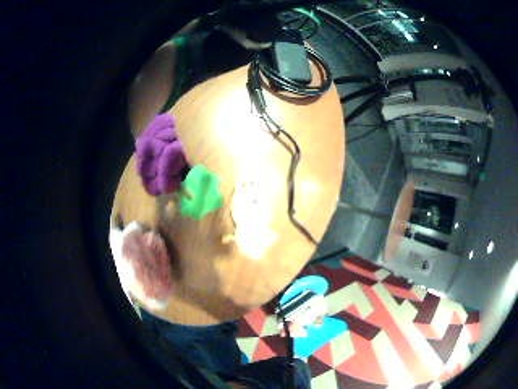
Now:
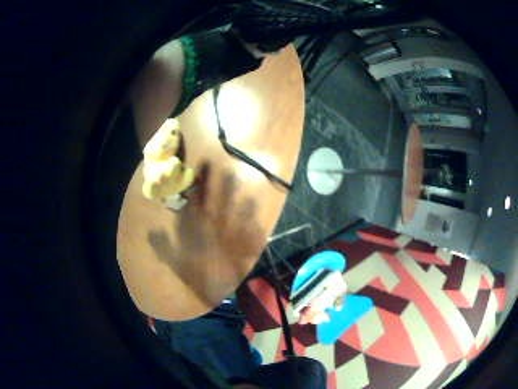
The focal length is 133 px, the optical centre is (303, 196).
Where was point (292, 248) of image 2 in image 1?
hidden
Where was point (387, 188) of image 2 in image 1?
[375, 223]
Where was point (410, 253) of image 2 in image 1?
[386, 287]
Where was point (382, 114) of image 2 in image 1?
[384, 153]
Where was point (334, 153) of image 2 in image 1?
hidden
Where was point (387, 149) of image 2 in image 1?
[381, 187]
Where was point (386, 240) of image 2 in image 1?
[366, 272]
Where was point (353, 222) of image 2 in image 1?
[338, 250]
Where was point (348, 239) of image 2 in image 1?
[332, 265]
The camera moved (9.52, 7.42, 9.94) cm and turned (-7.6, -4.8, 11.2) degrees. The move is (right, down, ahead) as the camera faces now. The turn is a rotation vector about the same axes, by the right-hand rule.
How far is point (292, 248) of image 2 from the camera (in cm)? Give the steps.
Match in image 1: hidden, so can't triangulate
Depth ≈ 142.0 cm
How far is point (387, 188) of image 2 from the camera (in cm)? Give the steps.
Match in image 1: (375, 223)
Lens distortion: too large to triangulate
Depth ≈ 233.1 cm
